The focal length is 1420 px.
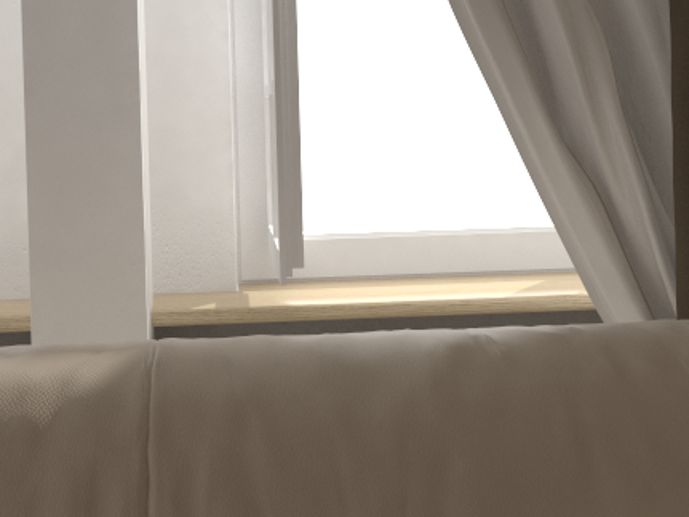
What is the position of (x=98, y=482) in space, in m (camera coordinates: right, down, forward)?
(-0.24, 0.22, 1.42)

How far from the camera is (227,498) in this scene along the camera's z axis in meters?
1.41

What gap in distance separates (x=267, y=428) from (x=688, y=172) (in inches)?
36.7

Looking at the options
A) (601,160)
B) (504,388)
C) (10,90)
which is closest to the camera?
(504,388)

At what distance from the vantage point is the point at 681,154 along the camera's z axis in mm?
2116

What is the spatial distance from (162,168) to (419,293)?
0.57 metres

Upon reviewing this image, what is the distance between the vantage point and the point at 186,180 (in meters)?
2.84

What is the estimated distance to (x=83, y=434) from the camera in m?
1.45

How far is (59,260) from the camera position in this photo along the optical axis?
2472 mm

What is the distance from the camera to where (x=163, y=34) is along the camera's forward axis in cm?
281

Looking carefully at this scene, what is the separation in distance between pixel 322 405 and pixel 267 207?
1.46 metres

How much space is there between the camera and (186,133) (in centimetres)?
283

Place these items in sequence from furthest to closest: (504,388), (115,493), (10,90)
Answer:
(10,90)
(504,388)
(115,493)

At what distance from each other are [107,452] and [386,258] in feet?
5.27

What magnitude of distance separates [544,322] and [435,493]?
5.04 feet

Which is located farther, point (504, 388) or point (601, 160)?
point (601, 160)

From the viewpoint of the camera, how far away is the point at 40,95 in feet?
8.01

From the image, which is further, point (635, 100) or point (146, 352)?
point (635, 100)

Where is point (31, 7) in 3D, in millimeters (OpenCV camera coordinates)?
(-544, -435, 2425)

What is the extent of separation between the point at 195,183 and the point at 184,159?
5 cm

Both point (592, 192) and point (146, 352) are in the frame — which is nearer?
point (146, 352)

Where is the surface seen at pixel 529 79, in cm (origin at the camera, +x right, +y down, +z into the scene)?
(28, -27, 214)

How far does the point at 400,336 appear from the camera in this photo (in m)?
1.64
